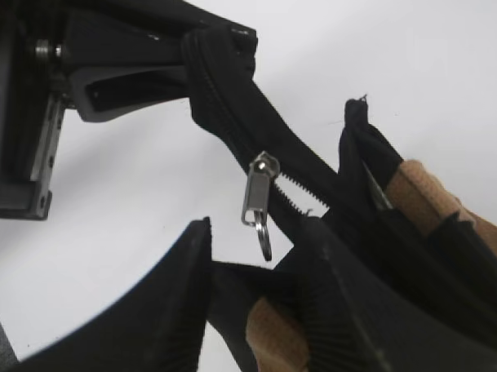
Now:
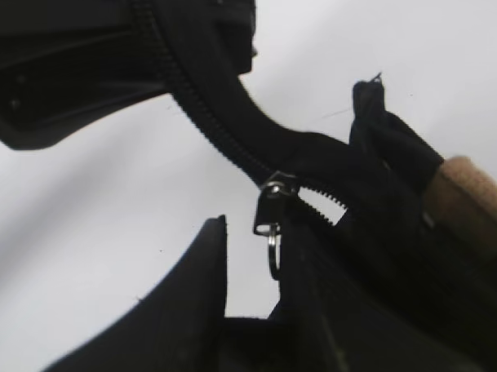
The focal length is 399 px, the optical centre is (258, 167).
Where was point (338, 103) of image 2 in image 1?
[334, 116]
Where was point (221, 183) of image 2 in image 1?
[227, 173]
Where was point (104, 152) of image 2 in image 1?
[126, 136]
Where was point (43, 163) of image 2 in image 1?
[69, 140]
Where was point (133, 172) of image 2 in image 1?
[150, 156]
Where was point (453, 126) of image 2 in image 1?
[427, 146]
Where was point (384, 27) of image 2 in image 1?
[380, 56]
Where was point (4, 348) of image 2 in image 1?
[20, 297]
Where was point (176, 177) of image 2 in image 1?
[188, 164]
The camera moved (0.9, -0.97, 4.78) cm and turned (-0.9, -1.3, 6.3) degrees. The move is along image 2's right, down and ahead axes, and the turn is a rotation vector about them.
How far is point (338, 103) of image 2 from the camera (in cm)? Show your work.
Same point in image 1: (334, 116)
Lens distortion: small
Corrected for the turn = (334, 116) rotated by (0.9, 1.3, -6.3) degrees = (337, 101)
Disparity in y = 101 - 103 = -2 px, too small to triangulate
Depth ~ 29.5 cm
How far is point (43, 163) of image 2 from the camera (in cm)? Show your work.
Same point in image 1: (69, 140)
Lens distortion: small
Corrected for the turn = (69, 140) rotated by (0.9, 1.3, -6.3) degrees = (78, 154)
Disparity in x = 78 - 43 = 35 px
Pixels from centre = 78 - 258 = -180 px
Depth = (focal length * move right - pixels from centre * move ahead) / disparity = (399 * 0.9 - (-180) * 4.78) / 35 = (359.1 - (-860.4)) / 35 = 1219.5 / 35 = 34.8 cm
